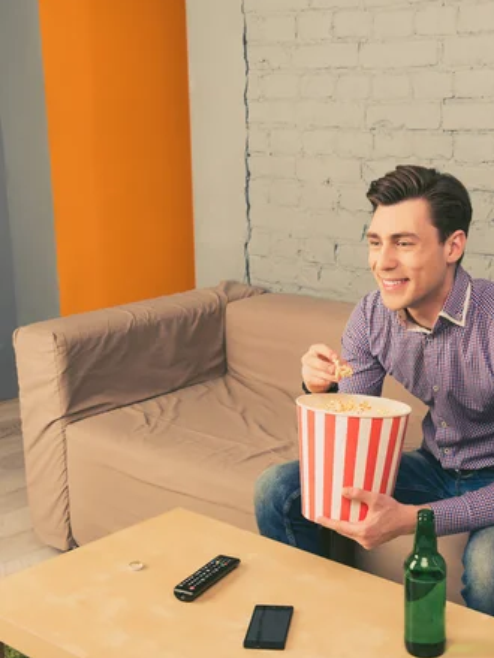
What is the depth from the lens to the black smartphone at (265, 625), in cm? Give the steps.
Opposite edges: (244, 647), (293, 607)
Physical span across the view: about 9.5 cm
Apparent span = sqrt((293 - 244)^2 + (647 - 607)^2) = 63 px
Focal length: about 1040 px
Depth = focal length * physical span / apparent span = 1040 * 9.5 / 63 = 156.8 cm
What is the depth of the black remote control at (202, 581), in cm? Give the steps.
Opposite edges: (176, 599), (234, 557)
Physical span across the view: about 11.8 cm
Apparent span = sqrt((234 - 176)^2 + (599 - 557)^2) = 72 px
Depth = focal length * physical span / apparent span = 1040 * 11.8 / 72 = 170.4 cm
